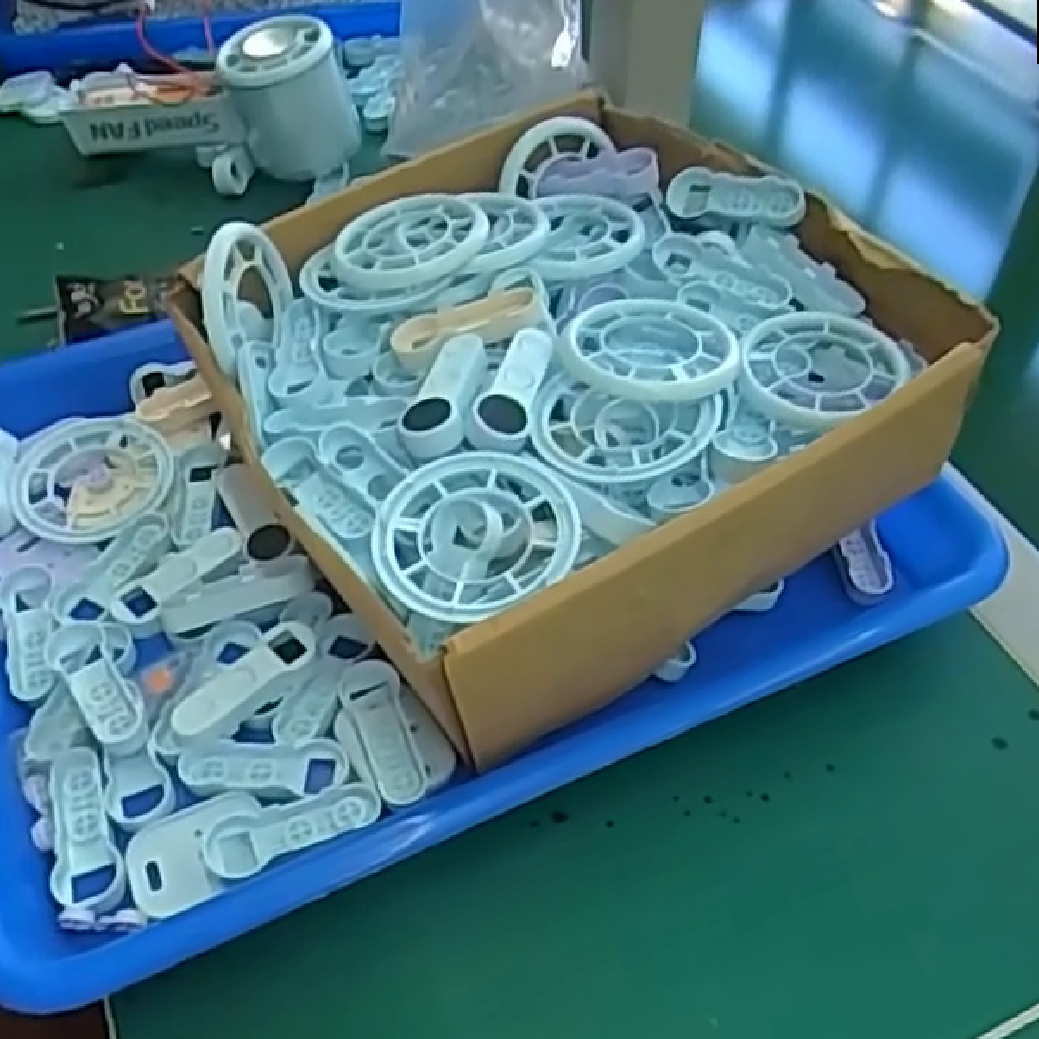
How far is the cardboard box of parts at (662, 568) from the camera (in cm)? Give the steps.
Endpoints: (419, 698), (989, 309)
Physical span ≈ 23.6 cm
Span in pixels = √((989 − 419)² + (698 − 309)²) = 690 px
Focal length ≈ 1050 px
Distance from the camera = focal length × physical span / span in pixels = 1050 × 23.6 / 690 = 35.9 cm
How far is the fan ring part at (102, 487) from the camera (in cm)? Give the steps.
Endpoints: (9, 481), (174, 481)
Physical span ≈ 6.1 cm
Span in pixels = 174 − 9 = 165 px
Distance from the camera = focal length × physical span / span in pixels = 1050 × 6.1 / 165 = 38.8 cm
